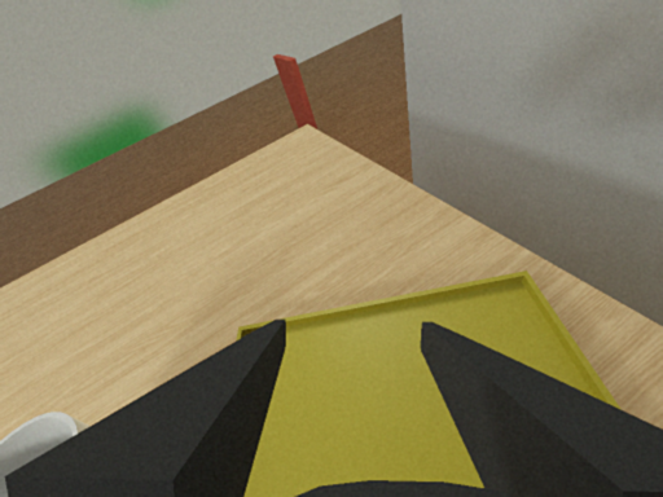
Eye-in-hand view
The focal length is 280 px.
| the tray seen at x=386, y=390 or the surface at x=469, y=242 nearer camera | the tray seen at x=386, y=390 |
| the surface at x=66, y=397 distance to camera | 32.0 centimeters |
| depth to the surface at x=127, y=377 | 31.7 centimeters |
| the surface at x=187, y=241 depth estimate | 46.1 centimeters |
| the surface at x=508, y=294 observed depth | 26.2 centimeters |
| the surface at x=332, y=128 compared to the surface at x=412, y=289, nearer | the surface at x=412, y=289 |
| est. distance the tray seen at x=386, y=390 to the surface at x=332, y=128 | 250.2 centimeters |
